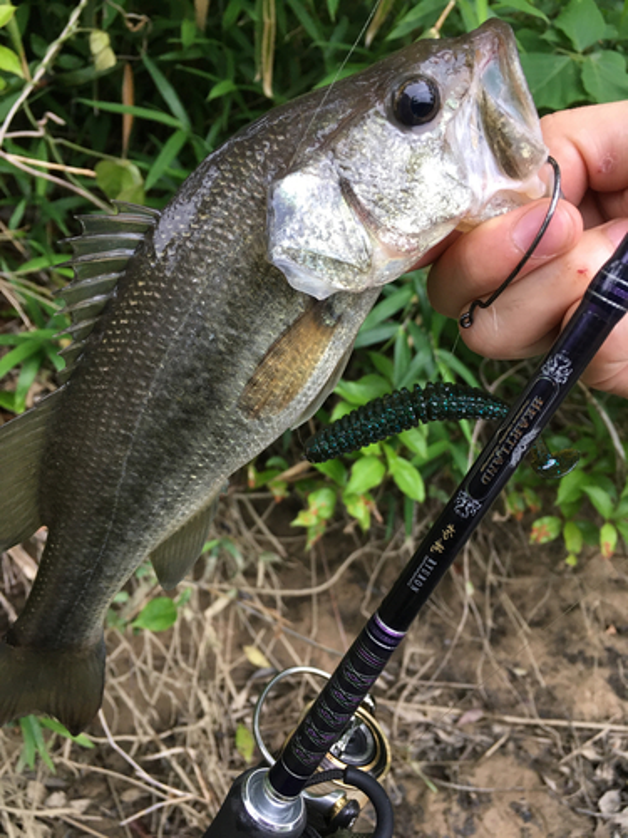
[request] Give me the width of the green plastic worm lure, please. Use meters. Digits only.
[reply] 0.010
